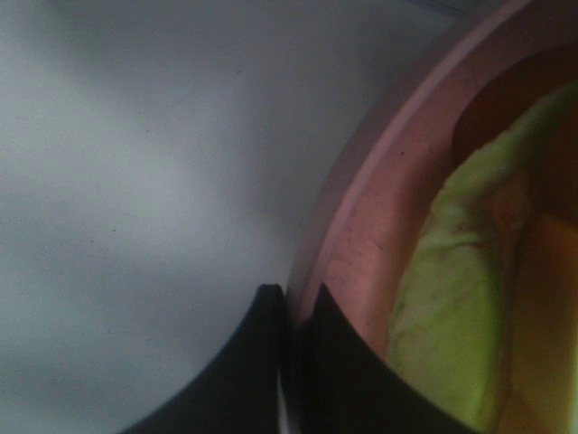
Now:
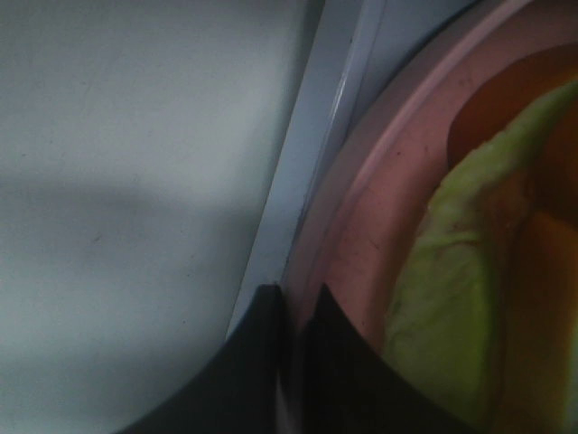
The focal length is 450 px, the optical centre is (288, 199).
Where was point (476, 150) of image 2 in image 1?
moved
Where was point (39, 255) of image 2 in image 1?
hidden
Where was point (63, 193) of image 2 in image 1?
hidden
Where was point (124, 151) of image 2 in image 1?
hidden
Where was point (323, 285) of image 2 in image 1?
on the gripper
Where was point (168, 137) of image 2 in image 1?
hidden
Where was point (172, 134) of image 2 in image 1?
hidden
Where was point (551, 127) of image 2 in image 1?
moved
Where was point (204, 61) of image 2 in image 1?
hidden
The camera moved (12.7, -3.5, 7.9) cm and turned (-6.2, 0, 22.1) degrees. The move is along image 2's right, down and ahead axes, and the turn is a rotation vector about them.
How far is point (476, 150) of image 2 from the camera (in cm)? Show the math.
Match in image 1: it moved, so can't triangulate
Estimated depth ≈ 11.3 cm
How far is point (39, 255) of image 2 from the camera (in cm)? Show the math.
Match in image 1: hidden, so can't triangulate
Estimated depth ≈ 17.0 cm
